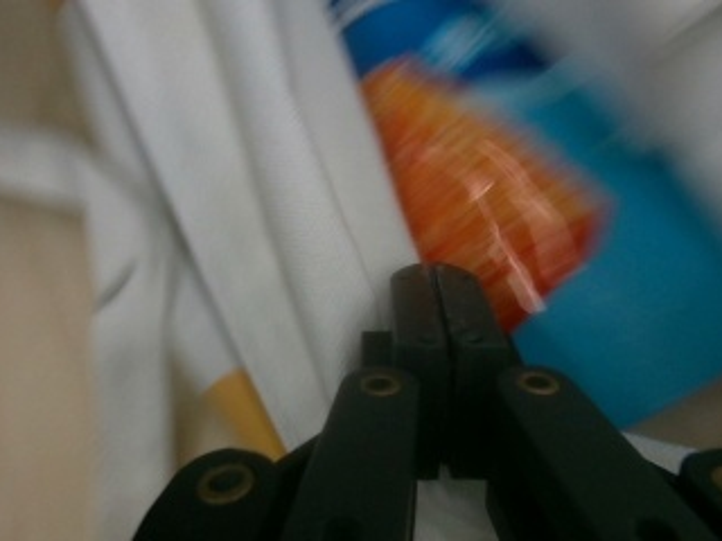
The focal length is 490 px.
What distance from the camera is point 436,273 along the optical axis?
0.100m

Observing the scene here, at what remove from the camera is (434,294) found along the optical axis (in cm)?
9.3

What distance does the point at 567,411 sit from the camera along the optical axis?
6.3 centimetres

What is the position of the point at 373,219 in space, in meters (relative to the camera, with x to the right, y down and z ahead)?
(0.003, -0.012, 0.118)

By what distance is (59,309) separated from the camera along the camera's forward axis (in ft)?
0.691

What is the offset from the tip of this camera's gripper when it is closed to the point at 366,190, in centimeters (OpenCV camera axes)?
(-1.2, -2.6, 1.0)

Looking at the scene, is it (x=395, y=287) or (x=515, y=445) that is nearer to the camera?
(x=515, y=445)

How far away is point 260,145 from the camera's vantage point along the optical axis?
12.8cm

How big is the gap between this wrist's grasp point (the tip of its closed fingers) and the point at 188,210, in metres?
0.068

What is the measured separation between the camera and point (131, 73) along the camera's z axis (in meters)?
0.154

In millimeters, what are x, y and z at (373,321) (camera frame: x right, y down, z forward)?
(3, 11, 106)

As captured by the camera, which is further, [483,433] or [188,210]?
[188,210]

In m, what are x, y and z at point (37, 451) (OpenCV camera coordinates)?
(-0.127, 0.071, 0.197)

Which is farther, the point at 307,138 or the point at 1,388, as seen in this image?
the point at 1,388

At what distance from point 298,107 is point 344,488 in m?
0.108

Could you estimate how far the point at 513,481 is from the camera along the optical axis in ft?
0.215

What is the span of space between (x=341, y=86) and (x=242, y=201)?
45mm

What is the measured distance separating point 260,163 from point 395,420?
0.085 meters

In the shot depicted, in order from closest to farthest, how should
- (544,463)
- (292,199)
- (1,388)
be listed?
1. (544,463)
2. (292,199)
3. (1,388)

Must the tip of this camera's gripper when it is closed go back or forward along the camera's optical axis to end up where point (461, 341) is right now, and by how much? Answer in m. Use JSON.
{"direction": "back", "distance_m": 0.036}

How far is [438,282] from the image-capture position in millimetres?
96

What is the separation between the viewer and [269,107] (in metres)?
0.132

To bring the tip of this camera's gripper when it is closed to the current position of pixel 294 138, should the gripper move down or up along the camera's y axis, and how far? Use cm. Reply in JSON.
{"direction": "up", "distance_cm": 4.0}

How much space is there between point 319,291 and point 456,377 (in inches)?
1.60

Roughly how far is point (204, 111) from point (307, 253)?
6.4cm

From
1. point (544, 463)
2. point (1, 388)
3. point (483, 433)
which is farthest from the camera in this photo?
point (1, 388)

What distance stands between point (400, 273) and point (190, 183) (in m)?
0.069
